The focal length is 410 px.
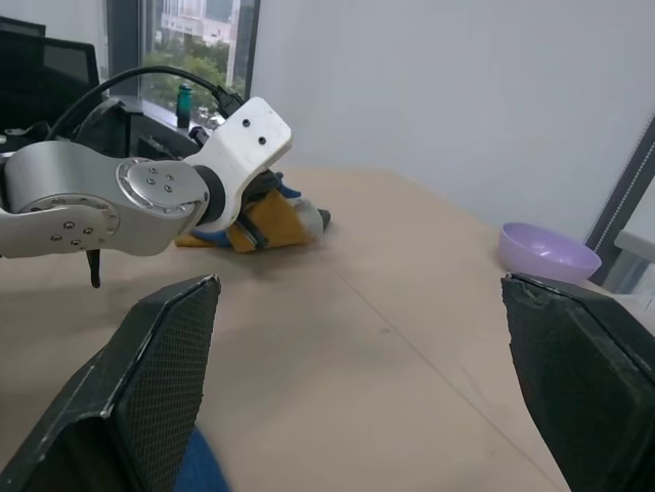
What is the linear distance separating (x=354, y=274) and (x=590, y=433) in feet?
1.231

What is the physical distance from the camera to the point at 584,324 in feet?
0.225

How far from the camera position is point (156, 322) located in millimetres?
70

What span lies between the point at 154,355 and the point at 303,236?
1.305 ft

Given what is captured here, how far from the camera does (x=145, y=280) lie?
1.162 feet

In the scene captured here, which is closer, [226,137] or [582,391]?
[582,391]

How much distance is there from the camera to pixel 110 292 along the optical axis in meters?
0.329

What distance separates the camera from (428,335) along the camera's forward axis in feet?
1.214

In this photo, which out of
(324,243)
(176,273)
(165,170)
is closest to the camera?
(165,170)

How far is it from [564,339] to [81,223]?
23.7cm

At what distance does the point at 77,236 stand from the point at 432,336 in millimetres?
294

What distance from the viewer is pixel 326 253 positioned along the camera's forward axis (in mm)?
469

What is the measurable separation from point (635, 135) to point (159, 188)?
72.0 cm

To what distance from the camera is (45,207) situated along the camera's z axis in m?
0.212

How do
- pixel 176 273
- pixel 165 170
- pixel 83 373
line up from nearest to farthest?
pixel 83 373, pixel 165 170, pixel 176 273

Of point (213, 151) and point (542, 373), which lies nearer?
point (542, 373)

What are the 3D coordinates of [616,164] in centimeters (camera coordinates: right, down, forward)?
(48.2, -13.4, 65.0)

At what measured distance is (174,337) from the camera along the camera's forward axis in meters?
0.073

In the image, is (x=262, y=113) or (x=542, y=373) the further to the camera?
(x=262, y=113)

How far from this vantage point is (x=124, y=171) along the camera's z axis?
0.251 m

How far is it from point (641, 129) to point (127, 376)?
0.801 m

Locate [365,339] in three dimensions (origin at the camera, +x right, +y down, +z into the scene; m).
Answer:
(0.039, 0.080, 0.349)

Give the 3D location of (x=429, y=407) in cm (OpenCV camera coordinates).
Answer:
(7.9, 11.7, 29.3)
